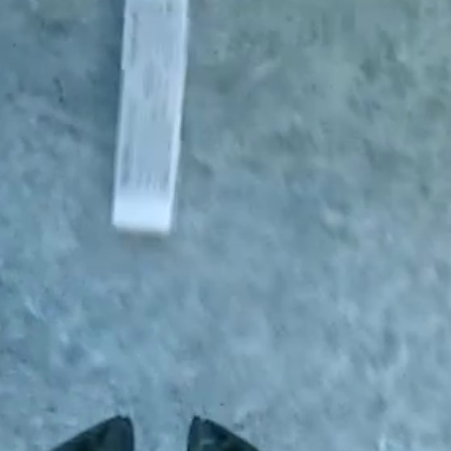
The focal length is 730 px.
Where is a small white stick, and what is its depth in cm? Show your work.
Position in the image: (149, 104)
Endpoints: (121, 102), (182, 105)
Apparent span = sqrt((182 - 121)^2 + (105 - 102)^2) = 61 px
Real span ≈ 1.7 cm
Depth = focal length * real span / apparent span = 730 * 1.7 / 61 = 20.3 cm
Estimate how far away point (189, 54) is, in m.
0.20
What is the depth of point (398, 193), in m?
0.20
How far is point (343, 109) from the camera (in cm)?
19.4
